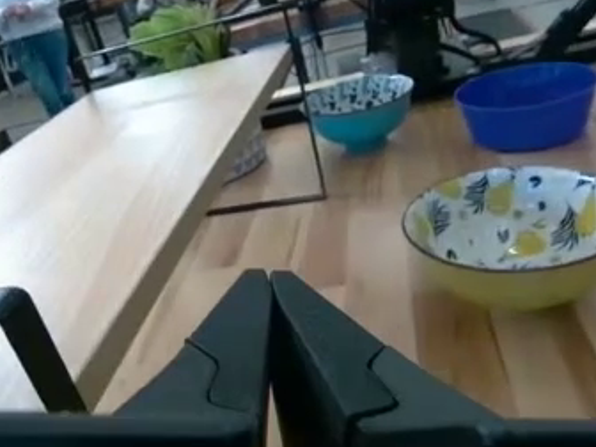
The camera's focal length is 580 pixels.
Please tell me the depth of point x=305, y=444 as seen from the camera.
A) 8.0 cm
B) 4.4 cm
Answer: A
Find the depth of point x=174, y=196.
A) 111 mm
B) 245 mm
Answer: B
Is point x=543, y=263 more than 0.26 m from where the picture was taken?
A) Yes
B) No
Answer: A
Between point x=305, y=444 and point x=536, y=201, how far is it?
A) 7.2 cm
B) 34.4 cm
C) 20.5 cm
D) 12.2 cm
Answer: B
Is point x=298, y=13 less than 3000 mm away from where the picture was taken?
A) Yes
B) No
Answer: A
